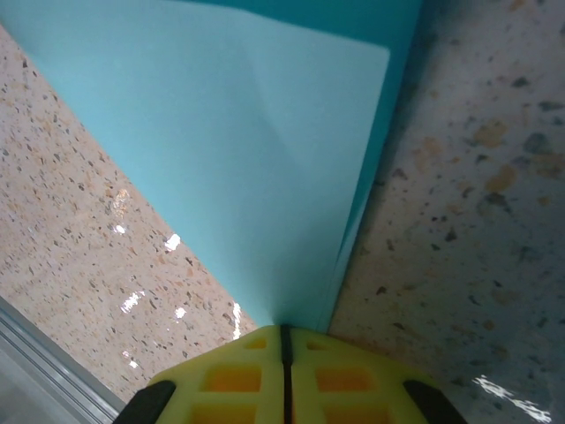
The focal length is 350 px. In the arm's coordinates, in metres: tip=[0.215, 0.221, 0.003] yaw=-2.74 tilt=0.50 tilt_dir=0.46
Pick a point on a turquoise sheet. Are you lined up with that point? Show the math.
Turquoise sheet: pixel (244, 110)
Where the gripper would land: (289, 342)
Error right in the picture ≈ -0.008 m
Error up in the picture ≈ 0.061 m
Picture right, in the arm's axes = (cos(yaw), sin(yaw)) = (cos(-2.74), sin(-2.74)) = (-0.920, -0.391)
Picture up, in the arm's axes = (-sin(yaw), cos(yaw)) = (0.391, -0.920)
Move = error right * picture right + error up * picture up = -0.008 * (-0.920, -0.391) + 0.061 * (0.391, -0.920) = (0.031, -0.053) m
New position = tip + move = (0.215, 0.221) + (0.031, -0.053) = (0.246, 0.168) m
Distance to move = sqrt(0.031^2 + (-0.053)^2) = 0.061 m
Lined up (within 0.02 m)? 0.061 >= 0.02, so no
